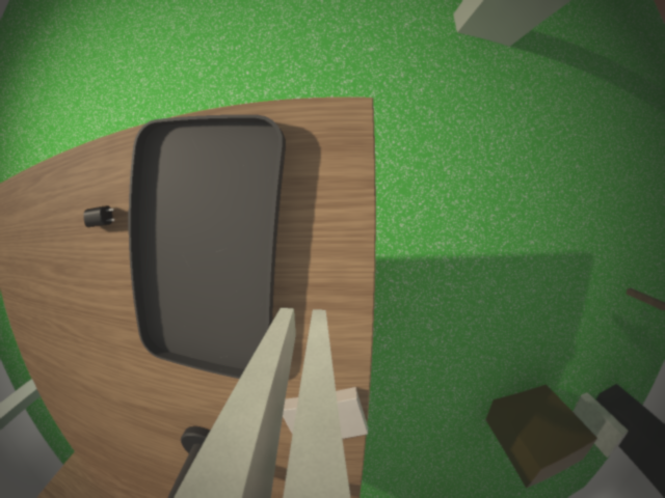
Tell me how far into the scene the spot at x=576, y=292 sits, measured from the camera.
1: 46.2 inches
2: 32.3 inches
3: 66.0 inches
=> 1
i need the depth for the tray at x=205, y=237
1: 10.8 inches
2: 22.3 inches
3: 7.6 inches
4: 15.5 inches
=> 1
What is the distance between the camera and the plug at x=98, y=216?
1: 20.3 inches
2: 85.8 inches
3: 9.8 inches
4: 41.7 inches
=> 3
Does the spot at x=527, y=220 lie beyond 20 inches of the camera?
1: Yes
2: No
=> 1
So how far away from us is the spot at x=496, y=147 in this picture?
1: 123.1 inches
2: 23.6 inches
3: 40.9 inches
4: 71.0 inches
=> 3
